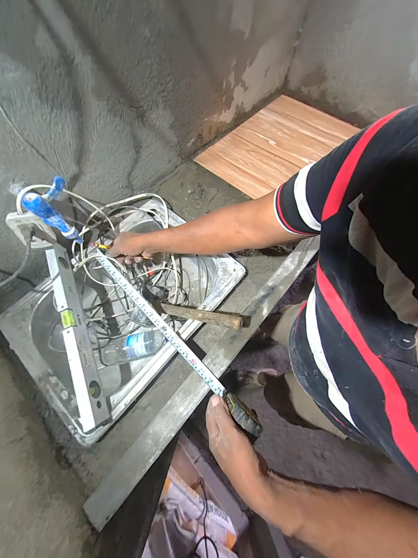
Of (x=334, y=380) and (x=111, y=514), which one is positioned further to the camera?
(x=111, y=514)

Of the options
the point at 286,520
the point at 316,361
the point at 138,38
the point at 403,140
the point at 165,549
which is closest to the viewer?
the point at 403,140

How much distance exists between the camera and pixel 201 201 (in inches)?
25.03

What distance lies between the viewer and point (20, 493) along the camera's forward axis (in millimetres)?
288

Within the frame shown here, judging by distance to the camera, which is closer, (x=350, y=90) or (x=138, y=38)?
(x=138, y=38)

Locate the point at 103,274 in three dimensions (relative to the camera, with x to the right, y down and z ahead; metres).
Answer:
(-0.343, -0.014, 0.586)

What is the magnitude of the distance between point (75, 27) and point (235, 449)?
2.381 ft

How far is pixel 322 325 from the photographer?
0.299m

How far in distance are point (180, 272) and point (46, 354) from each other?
0.418m

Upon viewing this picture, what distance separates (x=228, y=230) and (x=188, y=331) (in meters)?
0.257

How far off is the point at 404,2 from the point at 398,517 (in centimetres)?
122.0

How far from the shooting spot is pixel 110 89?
0.389 metres

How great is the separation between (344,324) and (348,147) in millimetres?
217

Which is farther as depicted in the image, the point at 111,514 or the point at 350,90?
the point at 350,90

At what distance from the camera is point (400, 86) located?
2.241ft

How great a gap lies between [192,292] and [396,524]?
0.549 metres

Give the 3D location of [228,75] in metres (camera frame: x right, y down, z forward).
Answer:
(0.063, -0.655, 0.581)

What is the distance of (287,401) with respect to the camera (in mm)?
710

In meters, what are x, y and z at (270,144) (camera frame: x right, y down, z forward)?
(0.246, -0.535, 0.719)

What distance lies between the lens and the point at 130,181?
0.573 m

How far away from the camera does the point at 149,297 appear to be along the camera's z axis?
53.8 centimetres

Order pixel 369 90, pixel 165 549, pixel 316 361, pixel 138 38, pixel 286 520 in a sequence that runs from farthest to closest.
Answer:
pixel 165 549 → pixel 369 90 → pixel 138 38 → pixel 316 361 → pixel 286 520

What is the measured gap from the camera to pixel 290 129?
0.764m
